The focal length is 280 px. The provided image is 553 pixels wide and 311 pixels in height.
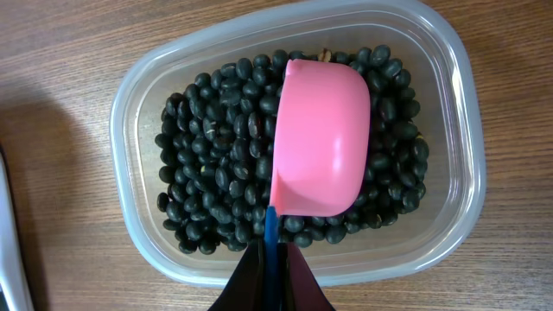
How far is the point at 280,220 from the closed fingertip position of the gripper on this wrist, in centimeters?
4.8

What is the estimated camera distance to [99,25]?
221 mm

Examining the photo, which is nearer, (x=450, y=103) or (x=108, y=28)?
(x=450, y=103)

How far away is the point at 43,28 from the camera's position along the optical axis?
23.2cm

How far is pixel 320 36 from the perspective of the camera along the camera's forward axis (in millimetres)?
128

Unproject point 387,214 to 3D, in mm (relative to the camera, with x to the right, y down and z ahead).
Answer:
(55, 29, 136)

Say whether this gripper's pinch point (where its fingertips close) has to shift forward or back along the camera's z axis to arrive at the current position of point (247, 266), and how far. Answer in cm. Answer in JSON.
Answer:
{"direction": "back", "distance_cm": 2.1}

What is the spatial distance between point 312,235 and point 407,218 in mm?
75

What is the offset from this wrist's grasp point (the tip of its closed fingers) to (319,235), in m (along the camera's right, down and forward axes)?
(0.023, 0.006, 0.047)

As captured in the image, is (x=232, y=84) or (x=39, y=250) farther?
(x=39, y=250)

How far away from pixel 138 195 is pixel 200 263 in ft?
0.152

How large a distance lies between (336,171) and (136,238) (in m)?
0.103

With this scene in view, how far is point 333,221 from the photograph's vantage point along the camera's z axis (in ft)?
0.456

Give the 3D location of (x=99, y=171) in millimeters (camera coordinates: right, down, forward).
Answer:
(-143, 13, 228)

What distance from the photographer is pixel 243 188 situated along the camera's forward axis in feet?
0.449

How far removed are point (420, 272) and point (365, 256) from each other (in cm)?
8.8

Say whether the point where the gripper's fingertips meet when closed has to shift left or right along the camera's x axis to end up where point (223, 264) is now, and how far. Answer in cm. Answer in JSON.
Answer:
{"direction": "left", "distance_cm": 2.5}

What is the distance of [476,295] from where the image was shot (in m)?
0.173

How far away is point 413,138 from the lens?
13.4cm

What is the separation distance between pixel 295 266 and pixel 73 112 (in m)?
0.242

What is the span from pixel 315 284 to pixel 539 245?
17.8 cm

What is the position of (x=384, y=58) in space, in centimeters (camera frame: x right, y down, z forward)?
(5.3, -4.6, 13.3)

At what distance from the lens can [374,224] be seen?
135 mm

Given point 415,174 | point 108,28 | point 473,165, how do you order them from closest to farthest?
point 473,165, point 415,174, point 108,28

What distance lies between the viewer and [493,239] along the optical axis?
16.9 cm

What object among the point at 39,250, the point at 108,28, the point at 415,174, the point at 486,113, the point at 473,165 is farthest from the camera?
the point at 39,250

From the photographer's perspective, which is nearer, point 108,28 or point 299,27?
point 299,27
